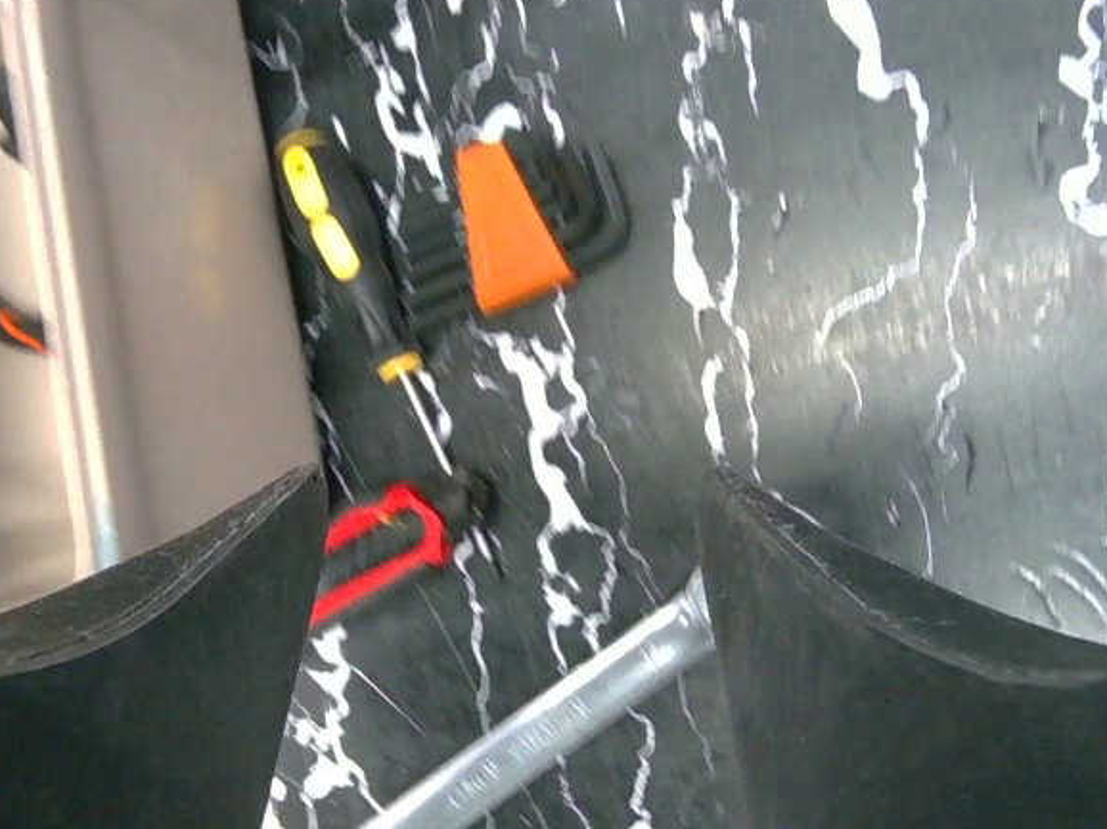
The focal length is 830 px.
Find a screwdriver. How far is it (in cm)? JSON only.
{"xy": [334, 224], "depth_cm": 26.3}
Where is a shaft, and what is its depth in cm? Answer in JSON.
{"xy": [609, 684], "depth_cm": 24.6}
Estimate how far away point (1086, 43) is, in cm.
20.4
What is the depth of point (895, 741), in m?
0.07
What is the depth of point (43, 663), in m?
0.06
